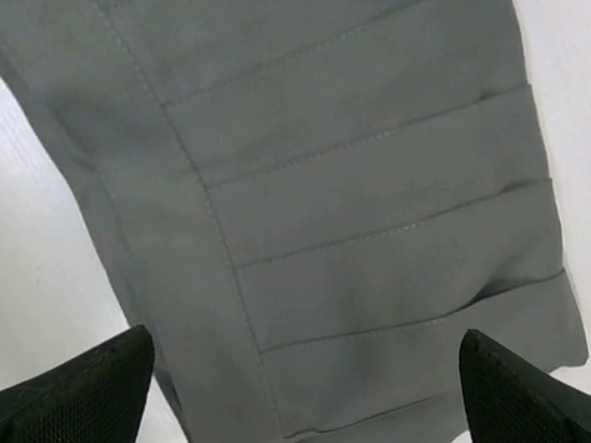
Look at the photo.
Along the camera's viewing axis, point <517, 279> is 0.29 m out.
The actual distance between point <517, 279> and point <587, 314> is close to 0.05 m.
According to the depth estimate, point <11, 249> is 0.28 m from the camera.
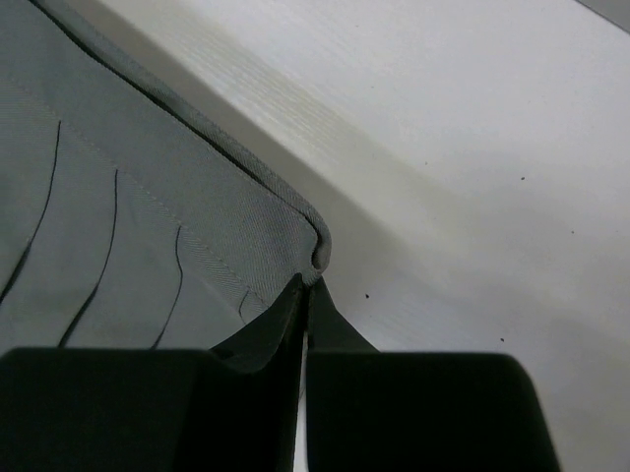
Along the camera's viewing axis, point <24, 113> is 0.20 m out.
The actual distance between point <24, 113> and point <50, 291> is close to 0.10 m.
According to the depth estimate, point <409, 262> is 0.21 m from the camera.
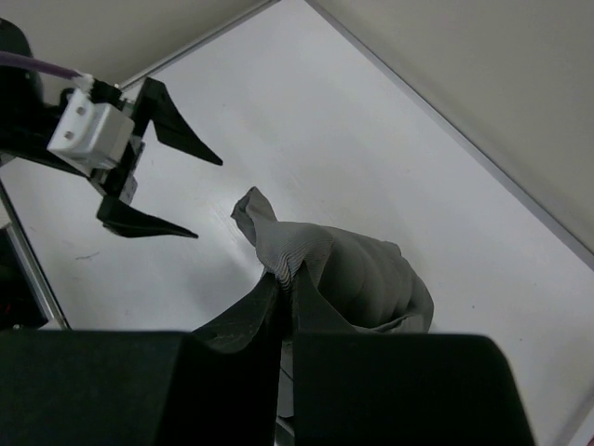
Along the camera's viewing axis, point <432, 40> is 0.58 m out.
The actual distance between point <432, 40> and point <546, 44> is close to 0.19 m.
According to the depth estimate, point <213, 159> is 0.42 m from the camera.
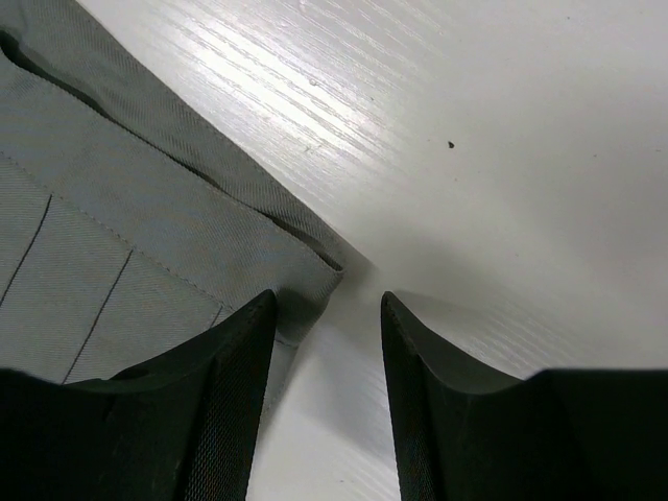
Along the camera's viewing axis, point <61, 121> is 0.15 m out.
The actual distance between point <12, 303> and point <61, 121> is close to 0.08 m.
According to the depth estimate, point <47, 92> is 0.15 m from the camera.
